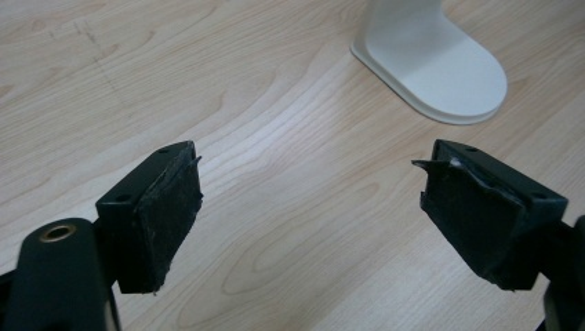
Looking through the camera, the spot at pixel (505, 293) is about 18.9 centimeters away.
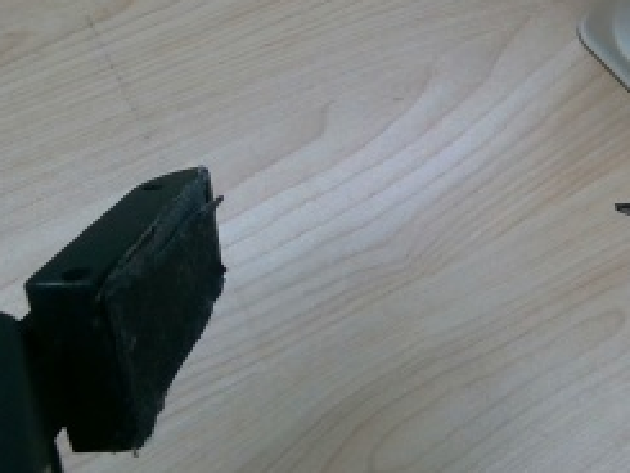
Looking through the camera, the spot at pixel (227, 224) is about 21.2 centimeters away.
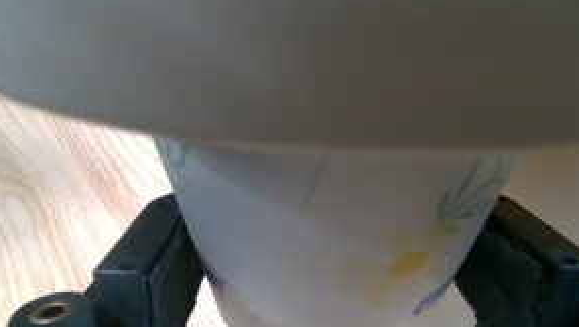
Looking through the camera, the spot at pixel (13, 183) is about 28.8 centimeters away.
